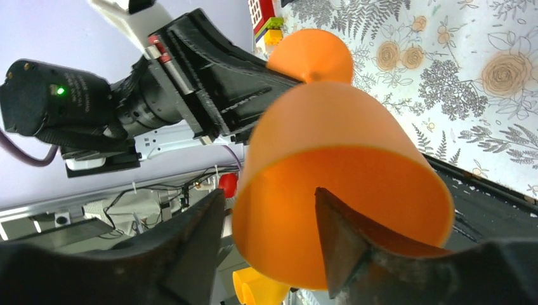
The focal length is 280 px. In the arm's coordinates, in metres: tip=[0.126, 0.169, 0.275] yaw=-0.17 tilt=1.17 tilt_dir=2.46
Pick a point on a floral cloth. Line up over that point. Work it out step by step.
Floral cloth: pixel (445, 52)
Spot straight below the gripper: (270, 189)
Gap right in the image ≈ -0.097 m (measured in the arm's xy plane; from this camera angle, the point appears right of the landing spot)
Gap up in the image ≈ 0.059 m
Image right, in the arm's axes = (cos(yaw), sin(yaw)) = (cos(-0.17), sin(-0.17)) = (0.986, -0.169)
Image up, in the arm's axes = (-sin(yaw), cos(yaw)) = (0.169, 0.986)
Move = gap right × image right + gap up × image up = -0.097 × (0.986, -0.169) + 0.059 × (0.169, 0.986) = (-0.086, 0.075) m
Target = tip + move = (0.126, 0.169) + (-0.086, 0.075) = (0.040, 0.244) m
Distance to move = √((-0.086)² + 0.075²) = 0.114 m
Lined up before moving (within 0.02 m)? 0.114 ≥ 0.02, so no
